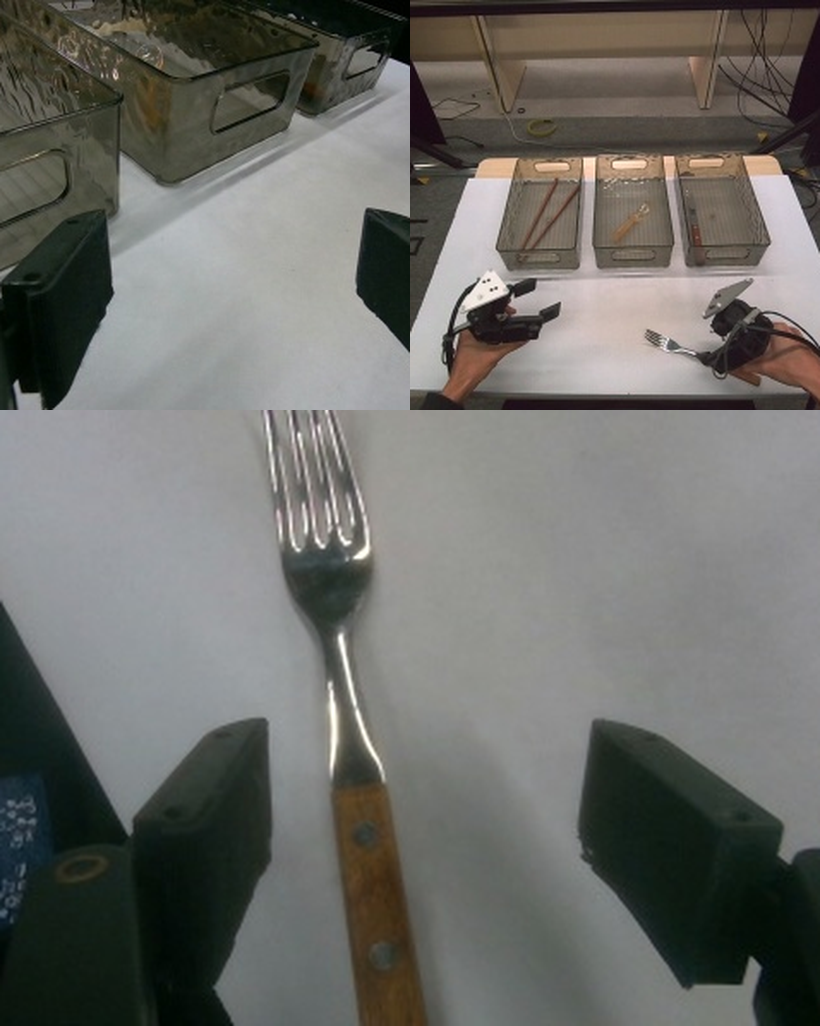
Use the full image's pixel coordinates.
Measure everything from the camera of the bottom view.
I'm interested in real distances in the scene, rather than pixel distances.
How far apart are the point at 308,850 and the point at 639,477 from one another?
131 millimetres

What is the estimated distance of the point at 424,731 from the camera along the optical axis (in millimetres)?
143

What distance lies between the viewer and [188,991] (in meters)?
0.067

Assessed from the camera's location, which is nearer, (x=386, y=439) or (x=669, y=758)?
(x=669, y=758)

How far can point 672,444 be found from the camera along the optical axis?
0.501 ft

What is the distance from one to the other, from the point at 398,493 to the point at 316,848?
0.097m

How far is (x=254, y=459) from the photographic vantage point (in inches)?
6.03

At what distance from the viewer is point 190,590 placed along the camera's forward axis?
0.148m

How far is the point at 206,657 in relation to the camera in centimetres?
14.6

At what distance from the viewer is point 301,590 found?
0.146 metres

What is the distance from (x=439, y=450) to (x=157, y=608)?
0.089m

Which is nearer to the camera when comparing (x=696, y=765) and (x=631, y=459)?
(x=696, y=765)

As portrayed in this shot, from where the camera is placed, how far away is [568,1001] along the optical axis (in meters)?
0.134

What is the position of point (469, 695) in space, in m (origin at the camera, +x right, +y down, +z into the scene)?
(0.015, -0.006, 0.144)

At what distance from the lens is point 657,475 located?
0.152 meters

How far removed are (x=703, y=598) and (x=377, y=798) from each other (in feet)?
0.320

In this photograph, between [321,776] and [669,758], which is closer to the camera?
[669,758]

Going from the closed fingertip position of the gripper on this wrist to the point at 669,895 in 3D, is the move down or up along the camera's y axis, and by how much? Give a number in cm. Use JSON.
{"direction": "down", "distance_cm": 1.8}

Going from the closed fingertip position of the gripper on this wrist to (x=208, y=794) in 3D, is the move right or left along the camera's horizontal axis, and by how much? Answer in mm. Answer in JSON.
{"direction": "left", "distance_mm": 29}

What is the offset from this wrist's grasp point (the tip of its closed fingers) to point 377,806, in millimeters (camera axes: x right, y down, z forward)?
(-10, 15, 22)

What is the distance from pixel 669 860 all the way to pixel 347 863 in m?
0.076

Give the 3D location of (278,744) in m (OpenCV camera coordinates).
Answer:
(-0.034, 0.007, 0.143)

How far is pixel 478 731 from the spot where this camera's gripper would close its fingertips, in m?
0.034

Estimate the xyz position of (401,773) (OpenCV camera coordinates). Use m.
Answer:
(-0.003, 0.014, 0.142)
